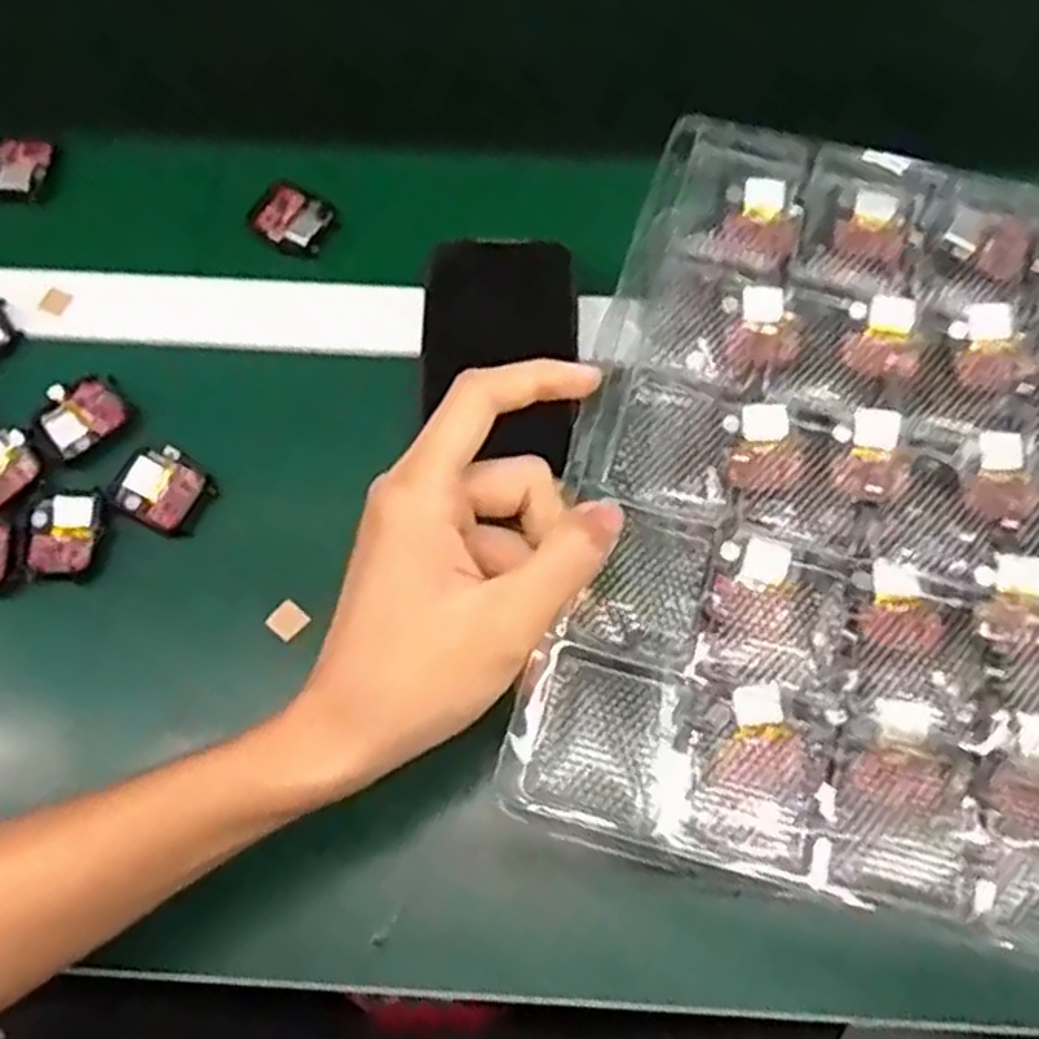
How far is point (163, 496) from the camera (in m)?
0.469
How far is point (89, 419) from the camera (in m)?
0.480
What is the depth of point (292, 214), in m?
0.530
